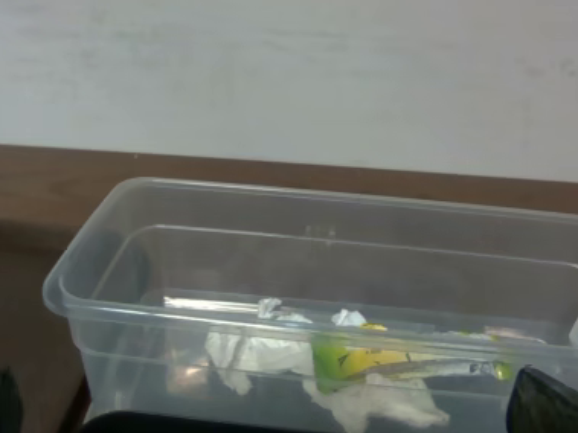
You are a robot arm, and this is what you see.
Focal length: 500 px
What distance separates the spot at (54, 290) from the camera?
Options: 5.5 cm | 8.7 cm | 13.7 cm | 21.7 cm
21.7 cm
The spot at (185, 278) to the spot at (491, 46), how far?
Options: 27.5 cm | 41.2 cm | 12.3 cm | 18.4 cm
41.2 cm
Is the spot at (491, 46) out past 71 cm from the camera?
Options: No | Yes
No
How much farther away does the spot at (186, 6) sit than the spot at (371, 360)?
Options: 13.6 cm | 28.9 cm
28.9 cm
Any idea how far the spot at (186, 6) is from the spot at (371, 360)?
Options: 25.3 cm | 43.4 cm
43.4 cm
